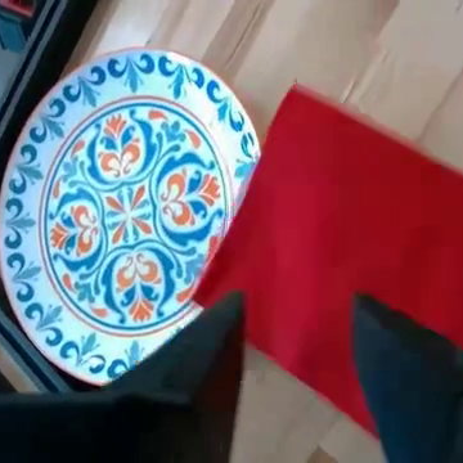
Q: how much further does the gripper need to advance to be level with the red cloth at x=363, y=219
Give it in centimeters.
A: About 8.8cm.
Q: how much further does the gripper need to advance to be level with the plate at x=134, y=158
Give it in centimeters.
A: About 17.5cm.
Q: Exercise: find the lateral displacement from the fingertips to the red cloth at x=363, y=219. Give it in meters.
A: Right: 0.038m.
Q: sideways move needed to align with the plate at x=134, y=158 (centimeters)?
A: Left: 9.2cm.
